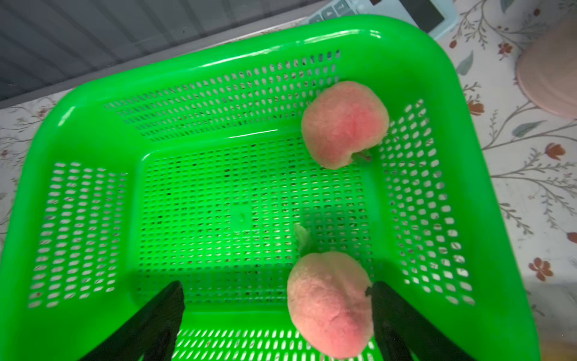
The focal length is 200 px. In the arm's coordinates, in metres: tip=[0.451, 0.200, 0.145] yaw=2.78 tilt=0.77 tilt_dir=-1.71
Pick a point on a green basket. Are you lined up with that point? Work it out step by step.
Green basket: pixel (487, 193)
Going straight down, the gripper lands at: (298, 271)
Offset right in the picture ≈ 0.116 m
Offset up in the picture ≈ 0.048 m
Picture right, in the arm's axes = (cos(yaw), sin(yaw)) = (cos(2.78), sin(2.78)) = (-0.935, 0.354)
Picture up, in the arm's axes = (-sin(yaw), cos(yaw)) = (-0.354, -0.935)
Move = offset right × picture right + offset up × picture up = 0.116 × (-0.935, 0.354) + 0.048 × (-0.354, -0.935) = (-0.125, -0.004) m
New position = tip + move = (0.451, 0.200) + (-0.125, -0.004) = (0.326, 0.196) m
Distance to move = √((-0.125)² + (-0.004)²) = 0.125 m
Lined up (within 0.02 m)? 0.125 ≥ 0.02, so no
